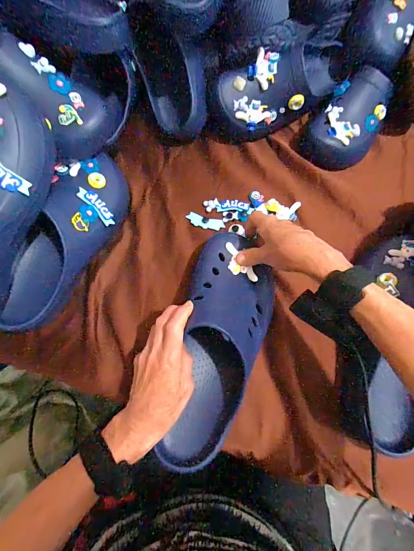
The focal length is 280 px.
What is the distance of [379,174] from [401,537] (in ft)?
3.432

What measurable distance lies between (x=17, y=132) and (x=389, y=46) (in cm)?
56.9

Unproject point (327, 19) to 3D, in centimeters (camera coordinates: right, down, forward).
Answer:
(19.5, -41.5, 45.6)

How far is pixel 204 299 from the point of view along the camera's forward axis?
38.2 cm

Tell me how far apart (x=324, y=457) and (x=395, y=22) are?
26.02 inches

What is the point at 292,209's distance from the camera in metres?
0.473

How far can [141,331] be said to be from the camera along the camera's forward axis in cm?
41.5

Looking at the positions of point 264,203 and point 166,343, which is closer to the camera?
point 166,343

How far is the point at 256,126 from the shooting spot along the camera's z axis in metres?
0.474

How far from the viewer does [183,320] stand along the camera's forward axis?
32.2 centimetres

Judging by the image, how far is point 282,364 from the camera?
406mm

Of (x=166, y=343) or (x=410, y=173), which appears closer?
(x=166, y=343)

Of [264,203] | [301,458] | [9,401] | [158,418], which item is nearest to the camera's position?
[158,418]

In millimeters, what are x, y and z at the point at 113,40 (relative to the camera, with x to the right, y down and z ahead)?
(-137, -343, 412)

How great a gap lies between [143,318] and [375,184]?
18.30 inches

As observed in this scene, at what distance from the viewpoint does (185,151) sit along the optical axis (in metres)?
0.503

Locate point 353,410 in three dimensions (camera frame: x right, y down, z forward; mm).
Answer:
(193, 178, 372)

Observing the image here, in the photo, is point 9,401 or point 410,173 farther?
point 9,401

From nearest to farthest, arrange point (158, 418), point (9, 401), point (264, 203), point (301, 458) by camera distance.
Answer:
1. point (158, 418)
2. point (301, 458)
3. point (264, 203)
4. point (9, 401)

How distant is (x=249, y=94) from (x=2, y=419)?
0.940 meters

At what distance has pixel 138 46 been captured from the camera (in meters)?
0.430

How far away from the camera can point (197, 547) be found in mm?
243

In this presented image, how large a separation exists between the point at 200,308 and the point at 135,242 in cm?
16.3
